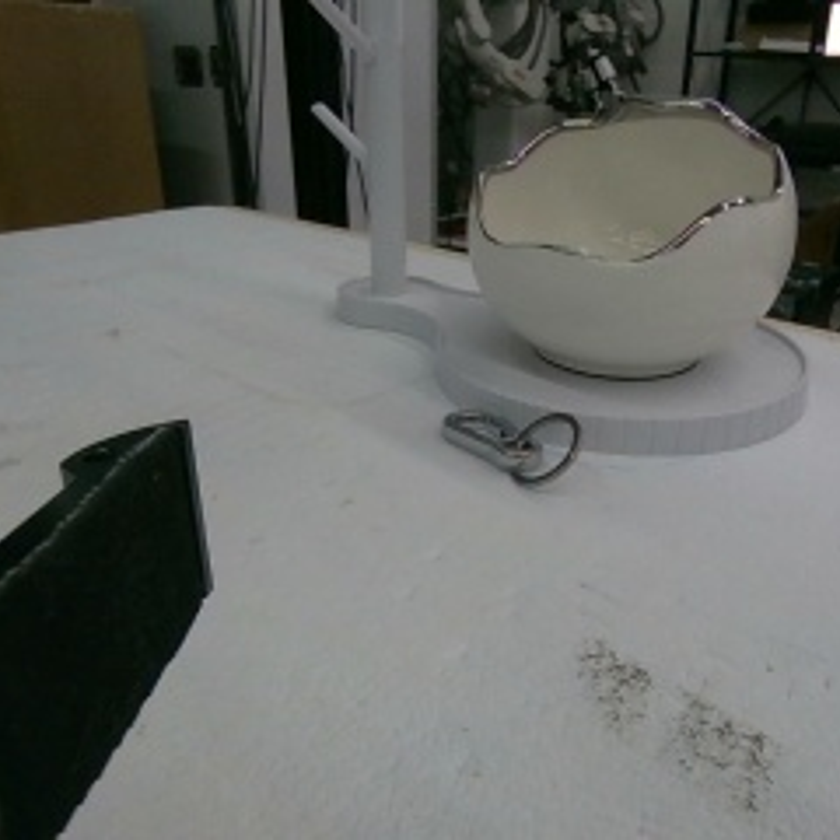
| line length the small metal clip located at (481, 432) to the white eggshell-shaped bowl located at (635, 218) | 5.5 inches. |
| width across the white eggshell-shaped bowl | 4.8 inches. |
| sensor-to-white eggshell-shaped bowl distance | 14.3 inches. |
